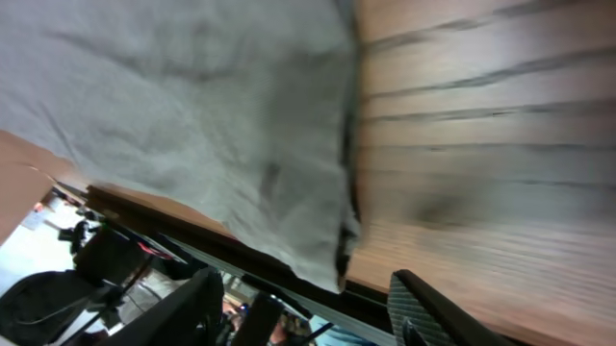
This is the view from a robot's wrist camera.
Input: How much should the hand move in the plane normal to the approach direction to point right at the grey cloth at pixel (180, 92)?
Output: 3.7cm left; 5.4cm up.
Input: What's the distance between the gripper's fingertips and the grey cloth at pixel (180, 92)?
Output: Approximately 6.9cm.
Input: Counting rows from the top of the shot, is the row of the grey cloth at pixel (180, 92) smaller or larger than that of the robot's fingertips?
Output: Smaller.
